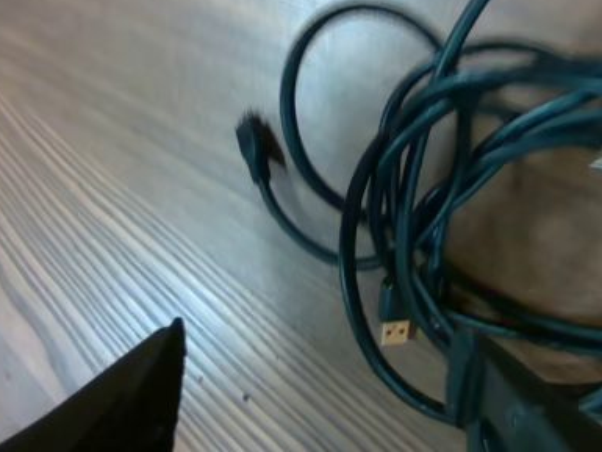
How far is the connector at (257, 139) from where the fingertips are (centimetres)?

17.9cm.

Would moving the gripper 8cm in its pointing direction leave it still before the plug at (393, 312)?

Yes.

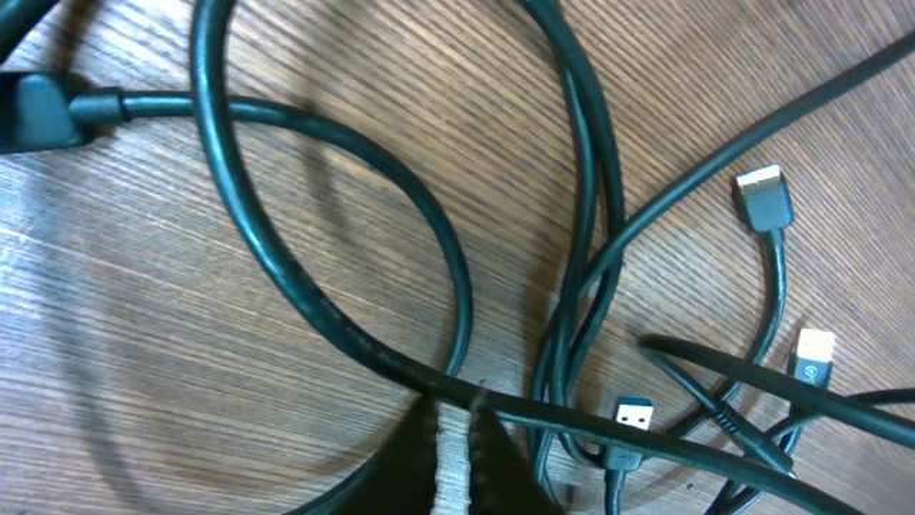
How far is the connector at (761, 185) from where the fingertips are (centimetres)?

13.5cm.

